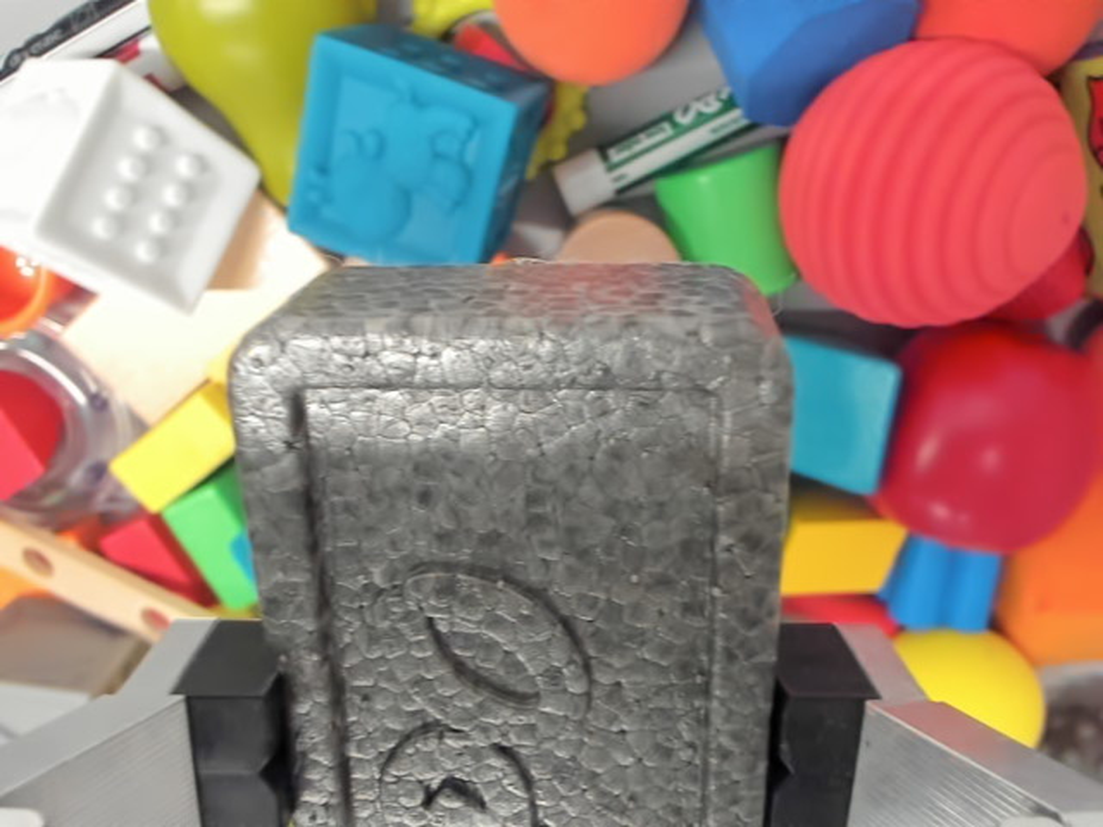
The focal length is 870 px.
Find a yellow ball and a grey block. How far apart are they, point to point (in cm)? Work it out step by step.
Yellow ball: at (974, 672), depth: about 32.5 cm
Grey block: at (514, 469), depth: about 8.4 cm
Offset across the image: about 18.1 cm
Depth offset = 32.5 - 8.4 = 24.1 cm
Distance = sqrt(offset across the image^2 + depth offset^2) = sqrt(18.1^2 + 24.1^2) = 30.1 cm
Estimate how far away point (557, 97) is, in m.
0.295
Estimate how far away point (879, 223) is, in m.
0.233
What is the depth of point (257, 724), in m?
0.090
